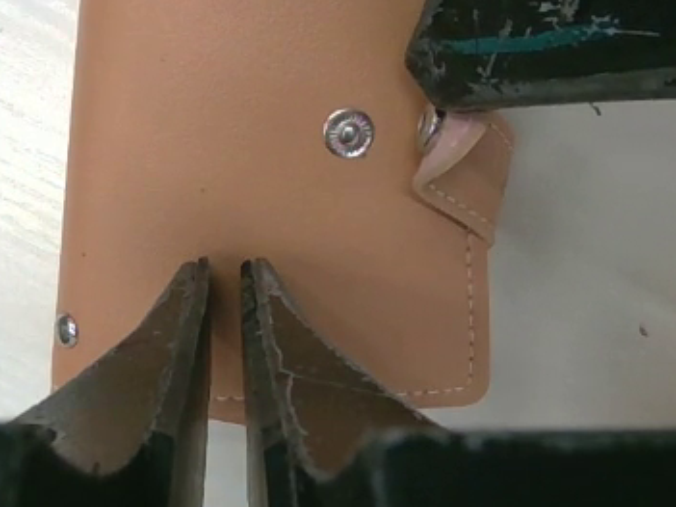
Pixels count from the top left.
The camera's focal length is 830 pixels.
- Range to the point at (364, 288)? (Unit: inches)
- Approximately 6.1 in
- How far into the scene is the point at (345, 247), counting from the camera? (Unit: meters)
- Approximately 0.152 m
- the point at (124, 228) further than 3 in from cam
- Yes
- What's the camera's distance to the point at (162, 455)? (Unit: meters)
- Approximately 0.082 m
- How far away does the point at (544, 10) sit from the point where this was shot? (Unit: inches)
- Approximately 4.4 in
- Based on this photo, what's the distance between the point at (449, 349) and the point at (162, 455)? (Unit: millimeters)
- Approximately 85 mm
